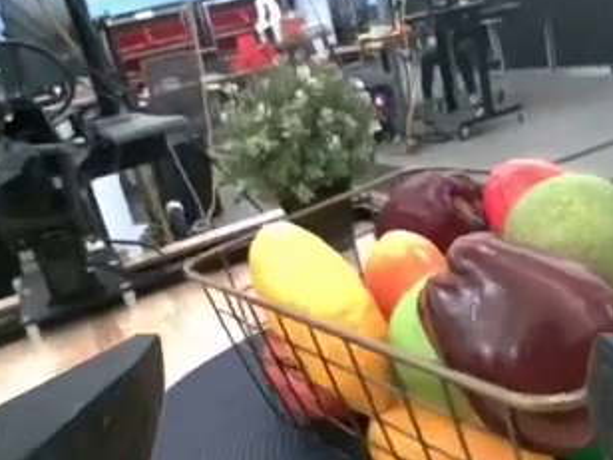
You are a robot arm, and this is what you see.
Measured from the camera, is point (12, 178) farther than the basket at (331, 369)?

Yes

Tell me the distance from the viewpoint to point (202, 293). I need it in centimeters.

Around 73.1 cm.

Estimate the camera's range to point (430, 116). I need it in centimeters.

I'd say 504.7 cm.

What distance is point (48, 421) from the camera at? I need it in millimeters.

Its depth is about 74 mm.

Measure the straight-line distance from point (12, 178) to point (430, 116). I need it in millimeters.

About 4755 mm, straight-line.

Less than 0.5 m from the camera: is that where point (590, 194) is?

Yes

